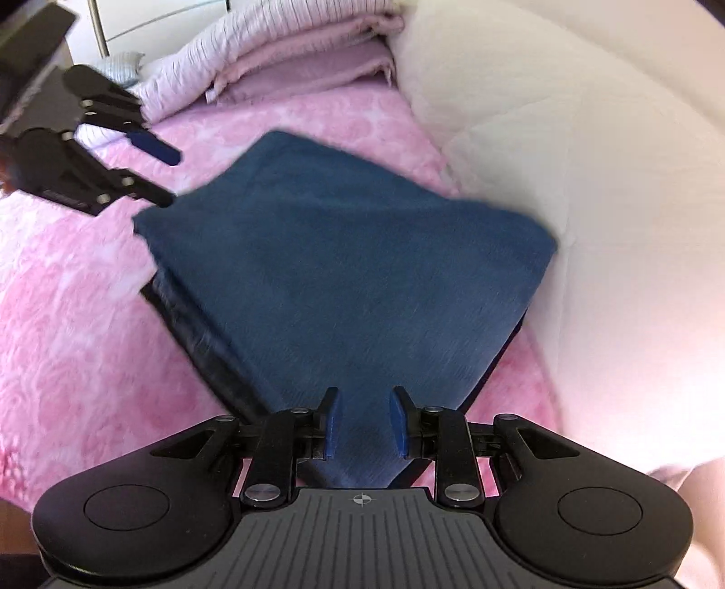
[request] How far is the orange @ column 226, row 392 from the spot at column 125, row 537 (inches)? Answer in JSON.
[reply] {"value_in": null}
[request] Give the pixel coordinates of a pink patterned bedspread. Answer in JSON.
[reply] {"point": [68, 317]}
[request] Estimate the camera's range to the spot at column 389, row 47. Report lengths in inches. Answer in JSON.
[reply] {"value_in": 24.4}
[request] What depth would a depth sensor at the camera report for the spot at column 265, row 53 (inches)? Answer in JSON.
[reply] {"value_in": 22.3}
